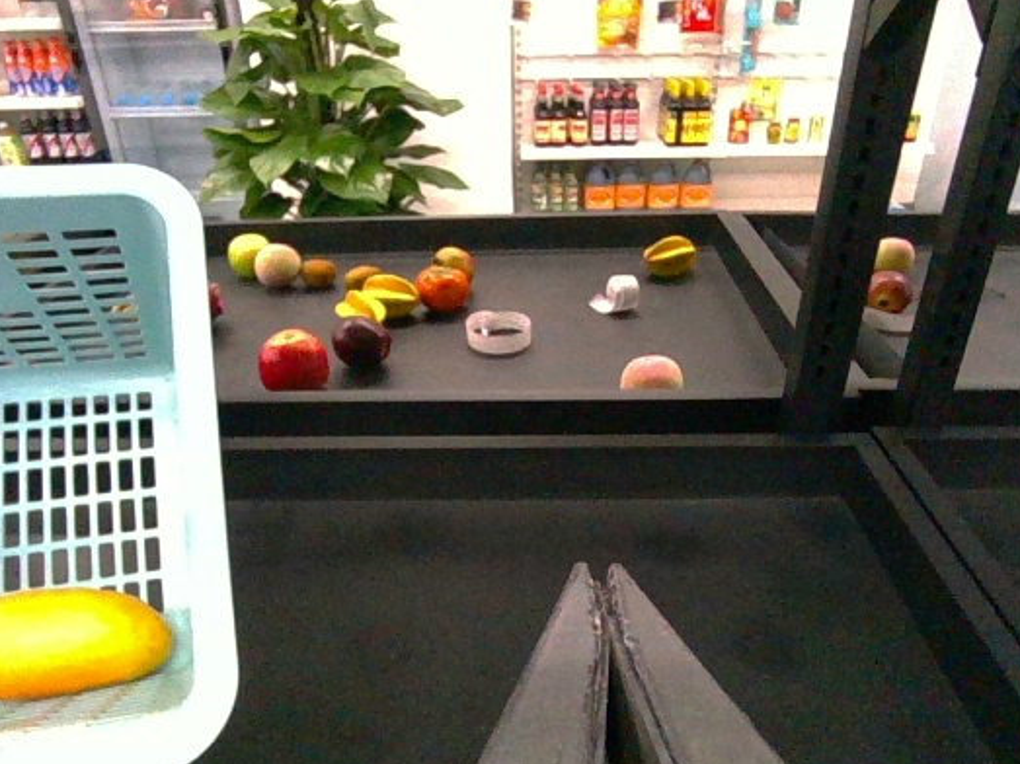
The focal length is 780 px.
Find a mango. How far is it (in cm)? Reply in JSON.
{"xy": [43, 642], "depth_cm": 42.5}
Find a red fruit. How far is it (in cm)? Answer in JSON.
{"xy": [291, 355], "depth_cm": 102.7}
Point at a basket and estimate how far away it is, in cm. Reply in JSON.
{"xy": [57, 447], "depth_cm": 51.3}
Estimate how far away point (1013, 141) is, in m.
0.713
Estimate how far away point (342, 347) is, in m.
1.107
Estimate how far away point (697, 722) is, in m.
0.069
